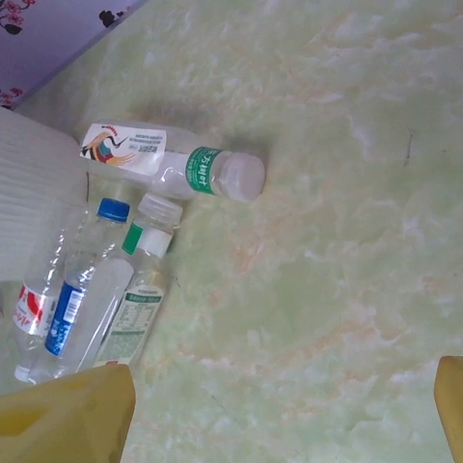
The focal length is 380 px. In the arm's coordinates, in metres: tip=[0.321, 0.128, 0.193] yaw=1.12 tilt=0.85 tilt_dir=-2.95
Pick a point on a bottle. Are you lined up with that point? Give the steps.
Bottle: at (40, 286)
Spot straight below the gripper: (444, 335)
Gap right in the picture ≈ -0.407 m
Gap up in the picture ≈ 0.053 m
Picture right, in the arm's axes = (cos(yaw), sin(yaw)) = (cos(1.12), sin(1.12)) = (0.436, 0.900)
Picture up, in the arm's axes = (-sin(yaw), cos(yaw)) = (-0.900, 0.436)
Move = gap right × picture right + gap up × picture up = -0.407 × (0.436, 0.900) + 0.053 × (-0.900, 0.436) = (-0.225, -0.343) m
Goal = tip + move = (0.321, 0.128) + (-0.225, -0.343) = (0.096, -0.215) m
Length of the move = √((-0.225)² + (-0.343)²) = 0.410 m
Lined up (within 0.02 m)? 0.410 ≥ 0.02, so no
